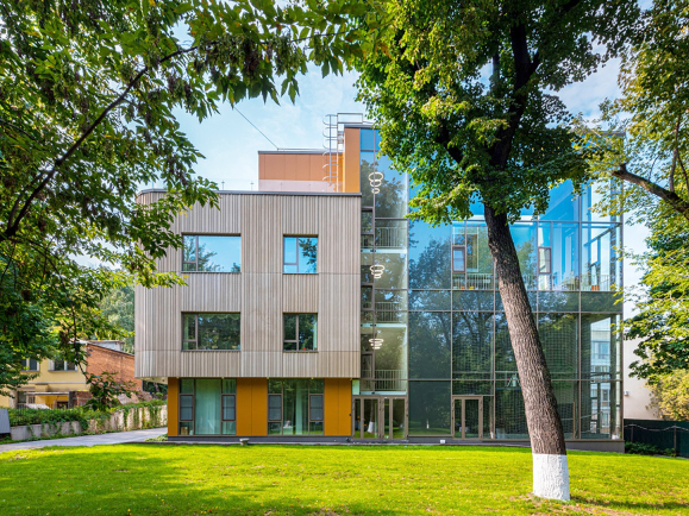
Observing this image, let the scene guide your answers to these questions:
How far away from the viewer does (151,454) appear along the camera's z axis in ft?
49.1

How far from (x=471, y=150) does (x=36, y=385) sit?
33340 mm

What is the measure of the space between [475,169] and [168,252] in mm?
13964

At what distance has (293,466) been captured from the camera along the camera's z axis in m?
12.7

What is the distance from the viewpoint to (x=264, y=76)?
379 centimetres

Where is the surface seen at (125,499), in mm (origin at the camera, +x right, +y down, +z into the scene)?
(-3983, 4404, 8653)

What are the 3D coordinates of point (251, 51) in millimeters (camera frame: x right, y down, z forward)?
(-693, -1538, 3576)

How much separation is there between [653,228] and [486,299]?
23.6 feet

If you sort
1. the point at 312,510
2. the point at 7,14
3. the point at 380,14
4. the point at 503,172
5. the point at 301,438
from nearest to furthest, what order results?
the point at 380,14
the point at 7,14
the point at 312,510
the point at 503,172
the point at 301,438

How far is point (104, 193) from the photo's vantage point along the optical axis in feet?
19.5

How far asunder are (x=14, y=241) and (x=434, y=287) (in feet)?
60.3

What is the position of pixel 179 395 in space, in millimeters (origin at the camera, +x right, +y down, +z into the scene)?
(-7065, 5868, 20382)

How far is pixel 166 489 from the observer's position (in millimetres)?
9641

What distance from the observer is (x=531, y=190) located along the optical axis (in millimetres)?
9786

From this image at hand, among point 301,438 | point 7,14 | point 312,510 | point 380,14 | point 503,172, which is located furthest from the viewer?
point 301,438

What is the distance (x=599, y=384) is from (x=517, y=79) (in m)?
16.7

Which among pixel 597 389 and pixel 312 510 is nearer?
pixel 312 510

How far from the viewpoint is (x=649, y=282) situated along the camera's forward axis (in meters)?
13.5

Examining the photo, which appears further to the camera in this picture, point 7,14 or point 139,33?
point 7,14

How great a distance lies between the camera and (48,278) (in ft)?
18.5

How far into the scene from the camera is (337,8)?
11.8 feet

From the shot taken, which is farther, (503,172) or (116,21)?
(503,172)

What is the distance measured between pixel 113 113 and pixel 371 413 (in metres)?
17.8
